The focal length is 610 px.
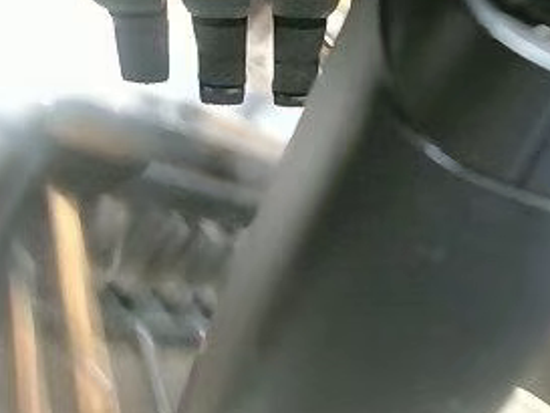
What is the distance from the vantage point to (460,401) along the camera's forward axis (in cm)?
6.6

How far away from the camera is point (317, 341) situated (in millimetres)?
67

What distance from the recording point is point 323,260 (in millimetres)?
62

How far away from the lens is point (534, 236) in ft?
0.18

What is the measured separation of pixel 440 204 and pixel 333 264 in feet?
0.04

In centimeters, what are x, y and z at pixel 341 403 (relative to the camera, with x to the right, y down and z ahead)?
(0.7, 2.2, 7.0)

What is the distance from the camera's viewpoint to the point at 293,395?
0.07 meters

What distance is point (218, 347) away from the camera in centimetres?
8.2

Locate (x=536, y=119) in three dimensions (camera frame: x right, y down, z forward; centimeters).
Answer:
(2.1, -0.7, 4.8)

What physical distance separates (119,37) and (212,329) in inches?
3.35

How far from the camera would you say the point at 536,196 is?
51 mm

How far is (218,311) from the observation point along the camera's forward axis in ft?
0.28

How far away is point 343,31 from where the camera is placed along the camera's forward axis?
6.4 cm

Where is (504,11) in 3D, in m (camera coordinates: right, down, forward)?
(0.020, -0.017, 0.050)
